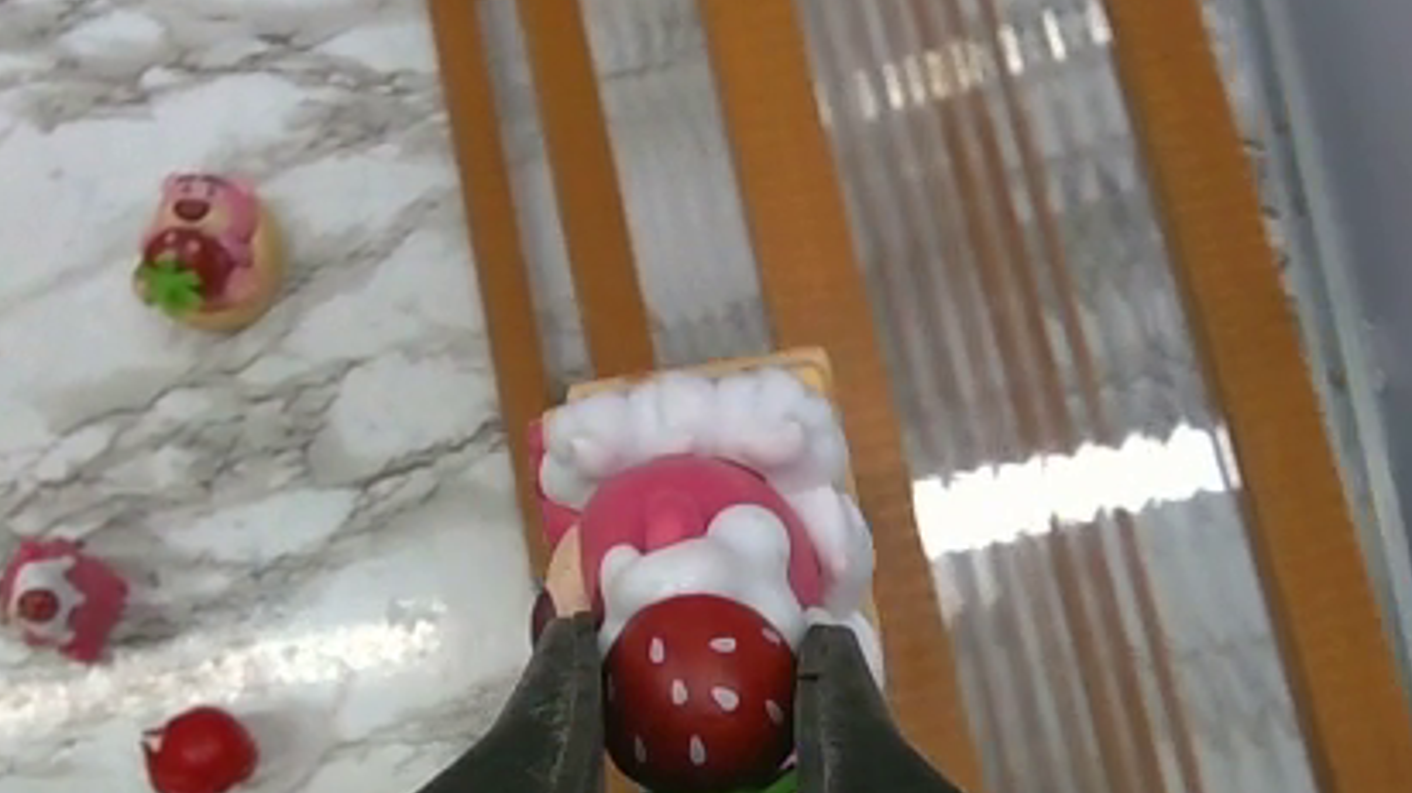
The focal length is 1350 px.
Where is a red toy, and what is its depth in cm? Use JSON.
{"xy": [200, 756], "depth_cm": 48.3}
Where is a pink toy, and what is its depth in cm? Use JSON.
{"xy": [56, 595], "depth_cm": 49.7}
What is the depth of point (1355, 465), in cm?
58.2
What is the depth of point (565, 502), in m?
0.170
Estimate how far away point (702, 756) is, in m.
0.132
